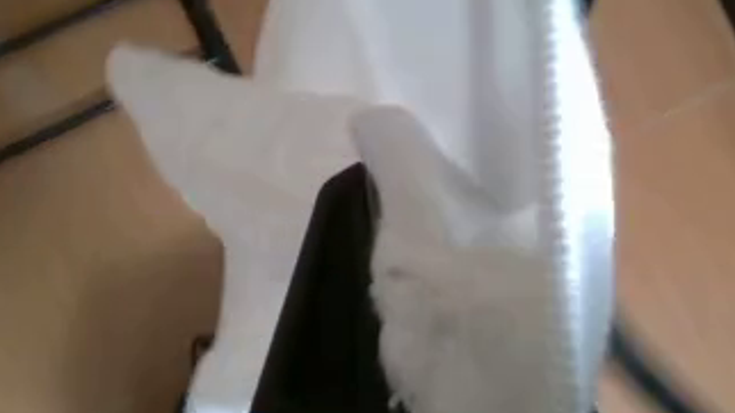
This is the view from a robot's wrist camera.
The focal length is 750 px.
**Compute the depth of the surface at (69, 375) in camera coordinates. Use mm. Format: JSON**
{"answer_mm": 1213}

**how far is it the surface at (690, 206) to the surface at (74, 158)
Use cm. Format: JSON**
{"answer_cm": 117}

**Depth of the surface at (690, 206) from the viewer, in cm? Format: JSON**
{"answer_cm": 151}

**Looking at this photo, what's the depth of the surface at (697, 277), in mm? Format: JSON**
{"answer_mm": 1492}

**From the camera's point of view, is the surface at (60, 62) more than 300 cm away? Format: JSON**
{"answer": false}

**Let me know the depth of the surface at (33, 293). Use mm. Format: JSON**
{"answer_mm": 1213}

